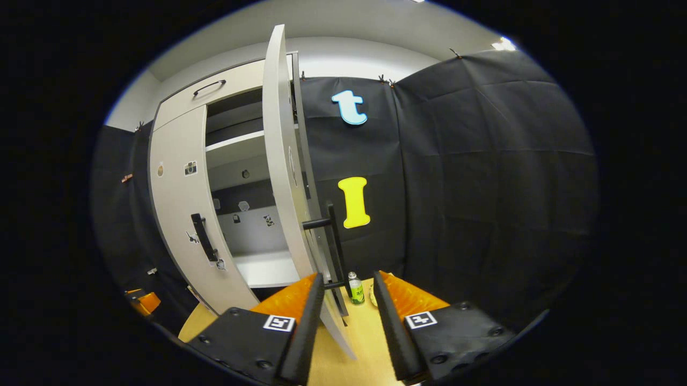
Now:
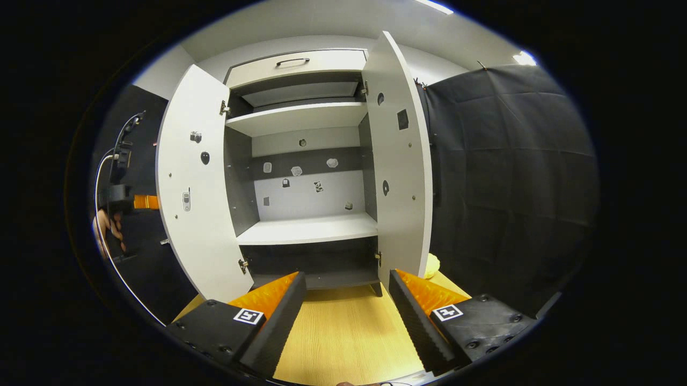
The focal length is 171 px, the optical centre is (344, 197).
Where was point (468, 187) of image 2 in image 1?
[446, 197]
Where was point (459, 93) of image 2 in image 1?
[431, 88]
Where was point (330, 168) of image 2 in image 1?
hidden
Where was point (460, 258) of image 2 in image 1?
[443, 272]
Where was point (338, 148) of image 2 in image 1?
hidden
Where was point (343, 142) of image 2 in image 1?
hidden
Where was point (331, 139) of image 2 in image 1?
hidden
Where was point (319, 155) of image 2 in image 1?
[263, 186]
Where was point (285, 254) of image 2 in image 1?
hidden
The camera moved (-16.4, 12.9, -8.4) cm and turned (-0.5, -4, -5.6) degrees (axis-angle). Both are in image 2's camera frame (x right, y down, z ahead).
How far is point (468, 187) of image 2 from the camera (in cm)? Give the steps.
Match in image 1: (446, 197)
Lens distortion: too large to triangulate
Estimated depth ≈ 90.1 cm
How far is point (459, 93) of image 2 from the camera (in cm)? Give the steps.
Match in image 1: (431, 88)
Lens distortion: too large to triangulate
Estimated depth ≈ 79.2 cm
